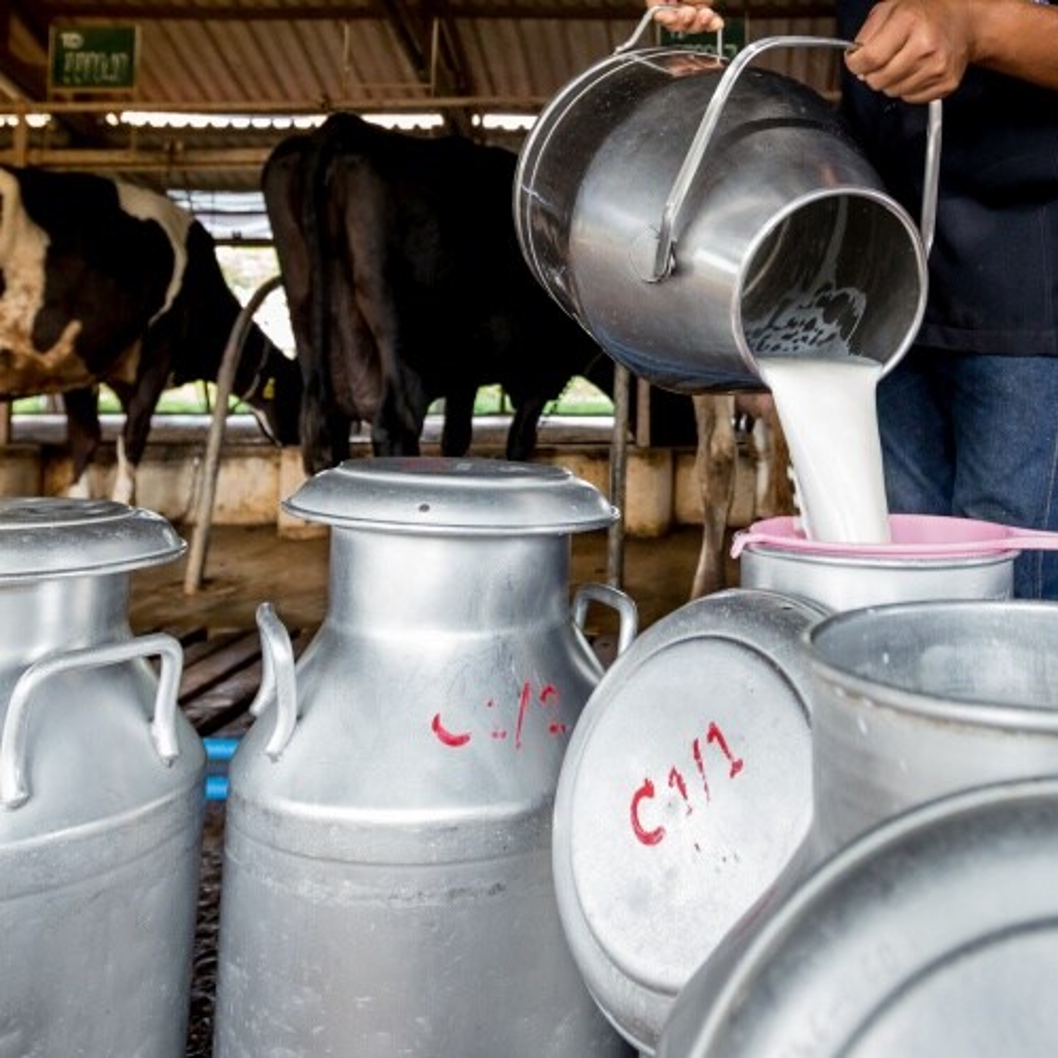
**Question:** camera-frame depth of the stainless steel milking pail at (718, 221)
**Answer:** I'd say 119.8 centimeters.

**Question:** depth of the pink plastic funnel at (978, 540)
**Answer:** I'd say 117.1 centimeters.

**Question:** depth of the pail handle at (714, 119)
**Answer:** I'd say 113.9 centimeters.

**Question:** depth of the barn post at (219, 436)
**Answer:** I'd say 380.3 centimeters.

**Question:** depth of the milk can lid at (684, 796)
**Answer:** I'd say 103.9 centimeters.

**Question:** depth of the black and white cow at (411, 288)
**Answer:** I'd say 352.2 centimeters.

